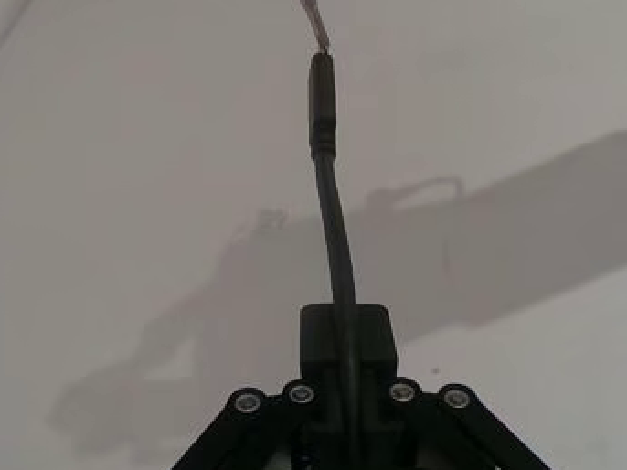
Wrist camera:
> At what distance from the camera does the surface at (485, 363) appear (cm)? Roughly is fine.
Roughly 29 cm.
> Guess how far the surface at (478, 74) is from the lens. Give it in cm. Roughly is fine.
Roughly 39 cm.
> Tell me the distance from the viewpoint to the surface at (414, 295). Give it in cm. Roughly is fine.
Roughly 32 cm.
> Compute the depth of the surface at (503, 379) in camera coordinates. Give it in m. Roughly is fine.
Roughly 0.28 m.
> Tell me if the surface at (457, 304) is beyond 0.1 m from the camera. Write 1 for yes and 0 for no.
1
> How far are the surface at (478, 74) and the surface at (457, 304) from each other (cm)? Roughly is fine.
Roughly 15 cm.
